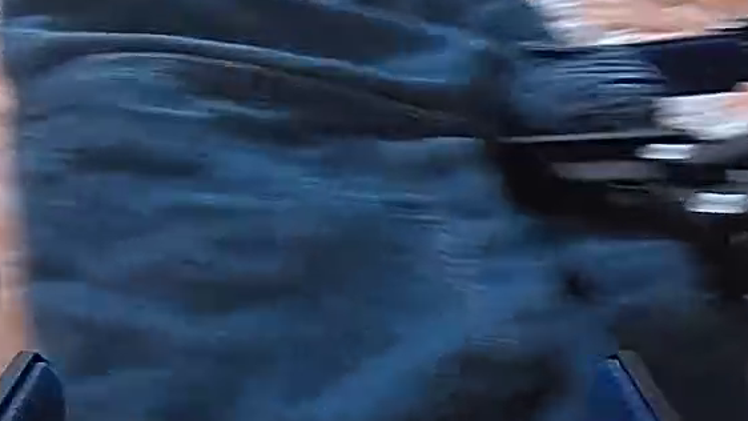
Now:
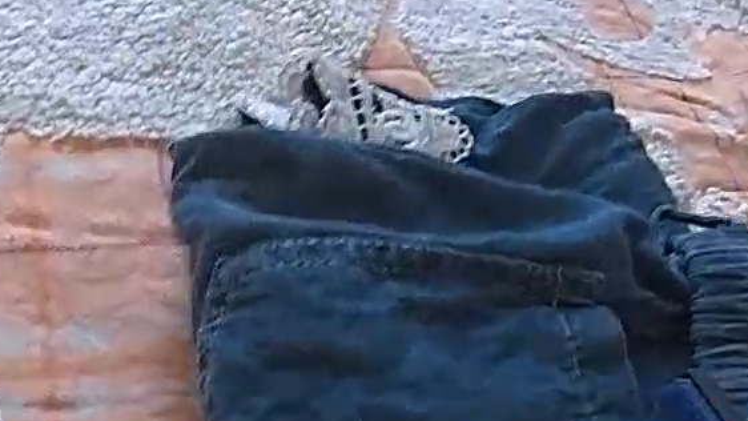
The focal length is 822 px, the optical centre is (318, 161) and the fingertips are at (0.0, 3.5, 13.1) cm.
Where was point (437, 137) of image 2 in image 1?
out of view
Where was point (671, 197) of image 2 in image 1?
[551, 28]
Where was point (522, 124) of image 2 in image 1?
out of view
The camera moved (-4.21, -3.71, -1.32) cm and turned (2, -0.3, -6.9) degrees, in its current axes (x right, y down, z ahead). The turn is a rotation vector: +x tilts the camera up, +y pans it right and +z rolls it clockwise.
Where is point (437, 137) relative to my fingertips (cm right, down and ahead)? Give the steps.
In image 1: out of view, so can't triangulate
Estimated depth ~ 25.1 cm
Right of the camera = (x - centre x) * depth / focal length = (437 - 318) * 25.1 / 822 = 3.6 cm
Down from the camera = (y - centre y) * depth / focal length = (137 - 161) * 25.1 / 822 = -0.7 cm
Offset = (right, down, depth) - fingertips = (3.6, -0.7, 25.1) - (0.0, 3.5, 13.1) = (3.6, -4.2, 12.0) cm
Between the fingers? no
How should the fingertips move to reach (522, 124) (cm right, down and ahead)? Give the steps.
In image 1: out of view, so can't triangulate
Estimated depth ~ 26.6 cm
Right of the camera = (x - centre x) * depth / focal length = (522 - 318) * 26.6 / 822 = 6.6 cm
Down from the camera = (y - centre y) * depth / focal length = (124 - 161) * 26.6 / 822 = -1.2 cm
Offset = (right, down, depth) - fingertips = (6.6, -1.2, 26.6) - (0.0, 3.5, 13.1) = (6.6, -4.7, 13.5) cm
Between the fingers? no
